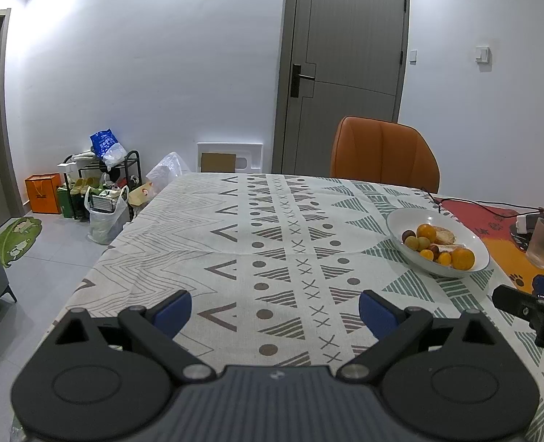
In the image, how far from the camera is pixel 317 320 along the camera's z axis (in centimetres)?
28.4

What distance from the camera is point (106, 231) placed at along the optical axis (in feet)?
5.085

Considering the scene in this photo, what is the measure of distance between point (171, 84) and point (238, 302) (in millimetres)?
1772

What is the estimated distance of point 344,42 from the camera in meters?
1.494

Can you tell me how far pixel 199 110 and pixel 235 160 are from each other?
43.6 cm

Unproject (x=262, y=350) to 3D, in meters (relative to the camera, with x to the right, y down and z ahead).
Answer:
(-0.010, 0.128, 0.246)

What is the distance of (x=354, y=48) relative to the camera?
151.1 cm

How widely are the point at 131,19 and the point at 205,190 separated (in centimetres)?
176.1

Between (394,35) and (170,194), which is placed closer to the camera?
(170,194)

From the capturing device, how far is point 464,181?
1092mm

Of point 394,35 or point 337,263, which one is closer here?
point 337,263

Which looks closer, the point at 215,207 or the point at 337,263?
the point at 337,263

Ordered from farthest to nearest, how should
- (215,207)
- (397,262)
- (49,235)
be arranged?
(49,235), (215,207), (397,262)

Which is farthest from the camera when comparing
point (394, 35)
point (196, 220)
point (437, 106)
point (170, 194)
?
point (394, 35)

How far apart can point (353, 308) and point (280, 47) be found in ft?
5.701

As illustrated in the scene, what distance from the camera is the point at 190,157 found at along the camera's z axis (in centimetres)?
184.3

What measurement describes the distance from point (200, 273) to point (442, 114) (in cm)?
153.1

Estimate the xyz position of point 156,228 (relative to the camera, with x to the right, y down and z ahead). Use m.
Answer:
(-0.194, 0.012, 0.425)

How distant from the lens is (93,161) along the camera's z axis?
65.02 inches

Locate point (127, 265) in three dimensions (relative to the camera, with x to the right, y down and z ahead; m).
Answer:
(-0.202, 0.061, 0.336)

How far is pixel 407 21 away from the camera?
1.363 metres

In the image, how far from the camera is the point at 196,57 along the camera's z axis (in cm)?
151.5

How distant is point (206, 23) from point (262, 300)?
1.830 meters
